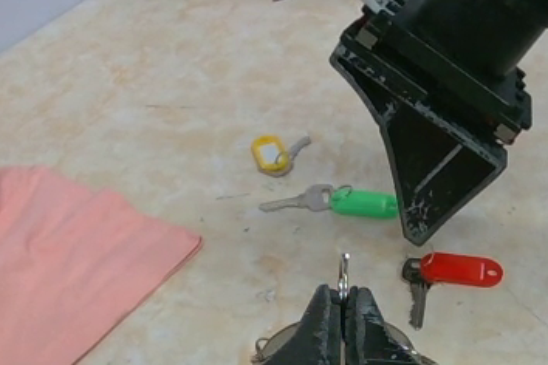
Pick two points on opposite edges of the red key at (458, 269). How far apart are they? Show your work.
True span ≈ 4.7 cm
Endpoints: (421, 267), (501, 272)
Span in the image = sqrt((501 - 421)^2 + (272 - 267)^2) = 80 px
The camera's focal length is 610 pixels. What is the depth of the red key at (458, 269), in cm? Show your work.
Depth = focal length * true span / span in the image = 610 * 4.7 / 80 = 35.8 cm
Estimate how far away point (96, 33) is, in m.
0.670
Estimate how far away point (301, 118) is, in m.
0.503
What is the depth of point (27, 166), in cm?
48.1
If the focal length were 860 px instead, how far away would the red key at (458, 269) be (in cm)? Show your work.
Depth = focal length * true span / span in the image = 860 * 4.7 / 80 = 50.5 cm
